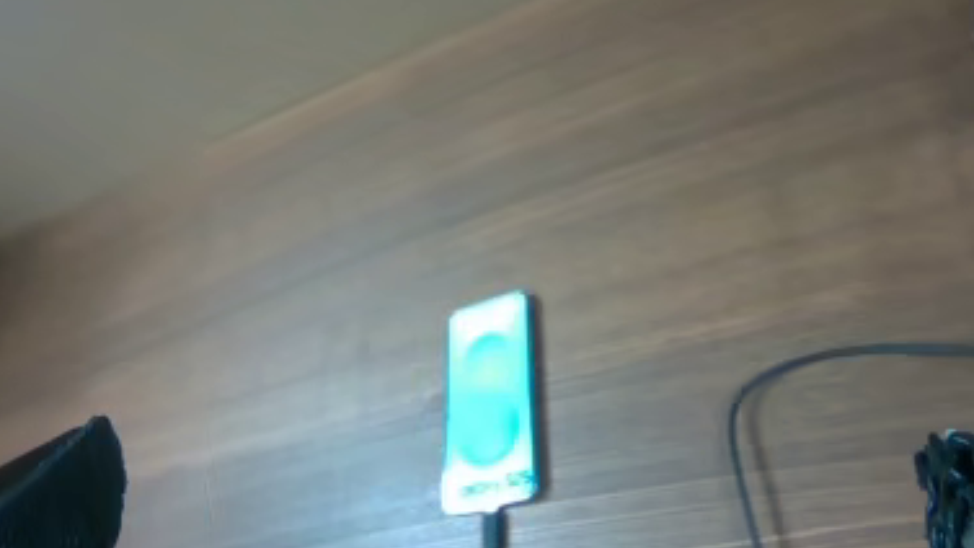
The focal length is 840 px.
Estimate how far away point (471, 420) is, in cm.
56.9
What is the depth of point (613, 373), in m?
0.54
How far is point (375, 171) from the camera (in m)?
0.78
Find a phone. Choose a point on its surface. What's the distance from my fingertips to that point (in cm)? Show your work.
Where the fingertips would meet: at (524, 470), depth ~ 9.5 cm
Phone: at (492, 427), depth ~ 55.7 cm
Forward = object depth - fingertip depth = 55.7 - 9.5 = 46.2 cm
Right of the fingertips ~ -2.3 cm
Down from the fingertips ~ 14.1 cm
Straight-line distance = sqrt(forward**2 + right**2 + down**2) = sqrt(46.2**2 + (-2.3)**2 + 14.1**2) = 48.4 cm
